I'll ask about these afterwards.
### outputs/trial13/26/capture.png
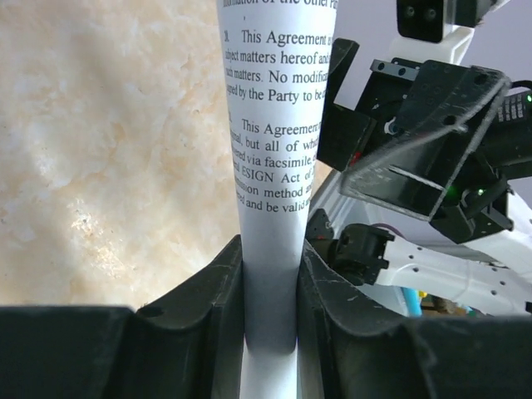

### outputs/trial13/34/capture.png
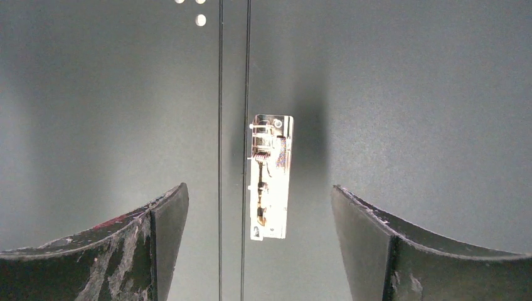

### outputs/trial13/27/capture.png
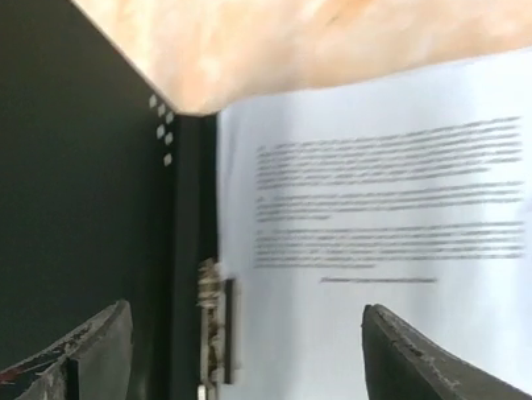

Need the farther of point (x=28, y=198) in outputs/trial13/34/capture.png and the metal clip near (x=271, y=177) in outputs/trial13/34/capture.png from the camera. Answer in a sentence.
From the camera's viewpoint, the farther of point (x=28, y=198) in outputs/trial13/34/capture.png and the metal clip near (x=271, y=177) in outputs/trial13/34/capture.png is point (x=28, y=198) in outputs/trial13/34/capture.png.
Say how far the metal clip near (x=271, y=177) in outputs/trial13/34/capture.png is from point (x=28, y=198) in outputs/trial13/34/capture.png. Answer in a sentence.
As the crow flies, the metal clip near (x=271, y=177) in outputs/trial13/34/capture.png to point (x=28, y=198) in outputs/trial13/34/capture.png is 232 millimetres.
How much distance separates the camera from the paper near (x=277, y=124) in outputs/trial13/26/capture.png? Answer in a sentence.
The paper near (x=277, y=124) in outputs/trial13/26/capture.png appears at a camera distance of 91 millimetres.
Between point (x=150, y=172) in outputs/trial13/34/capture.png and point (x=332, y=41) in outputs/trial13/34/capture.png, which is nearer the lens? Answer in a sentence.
Of point (x=332, y=41) in outputs/trial13/34/capture.png and point (x=150, y=172) in outputs/trial13/34/capture.png, nearest the camera position is point (x=332, y=41) in outputs/trial13/34/capture.png.
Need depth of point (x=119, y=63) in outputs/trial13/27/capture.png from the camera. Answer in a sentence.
Point (x=119, y=63) in outputs/trial13/27/capture.png appears at a camera distance of 342 millimetres.
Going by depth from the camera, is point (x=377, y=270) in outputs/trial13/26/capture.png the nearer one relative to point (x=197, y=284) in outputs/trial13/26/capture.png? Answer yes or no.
no
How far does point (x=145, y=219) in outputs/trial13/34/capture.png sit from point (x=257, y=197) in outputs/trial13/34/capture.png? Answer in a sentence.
The vector from point (x=257, y=197) in outputs/trial13/34/capture.png to point (x=145, y=219) in outputs/trial13/34/capture.png has a length of 131 millimetres.
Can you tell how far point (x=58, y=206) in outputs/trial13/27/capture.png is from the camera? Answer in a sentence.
Along the camera's viewing axis, point (x=58, y=206) in outputs/trial13/27/capture.png is 272 millimetres out.
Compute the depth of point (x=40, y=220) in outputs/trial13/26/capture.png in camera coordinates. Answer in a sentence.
The range from the camera to point (x=40, y=220) in outputs/trial13/26/capture.png is 322 millimetres.
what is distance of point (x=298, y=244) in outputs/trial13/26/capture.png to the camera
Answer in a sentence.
The camera is separated from point (x=298, y=244) in outputs/trial13/26/capture.png by 113 millimetres.
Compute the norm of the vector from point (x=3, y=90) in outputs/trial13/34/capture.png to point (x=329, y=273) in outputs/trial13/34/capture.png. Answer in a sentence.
Taking depth into account, point (x=3, y=90) in outputs/trial13/34/capture.png and point (x=329, y=273) in outputs/trial13/34/capture.png are 318 millimetres apart.
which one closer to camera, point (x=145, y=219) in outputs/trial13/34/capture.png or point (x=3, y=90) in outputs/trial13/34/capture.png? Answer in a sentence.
Between point (x=145, y=219) in outputs/trial13/34/capture.png and point (x=3, y=90) in outputs/trial13/34/capture.png, the one closer to the camera is point (x=145, y=219) in outputs/trial13/34/capture.png.
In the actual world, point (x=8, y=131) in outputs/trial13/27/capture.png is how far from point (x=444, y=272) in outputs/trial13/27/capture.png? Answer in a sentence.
The 3D distance between point (x=8, y=131) in outputs/trial13/27/capture.png and point (x=444, y=272) in outputs/trial13/27/capture.png comes to 236 millimetres.
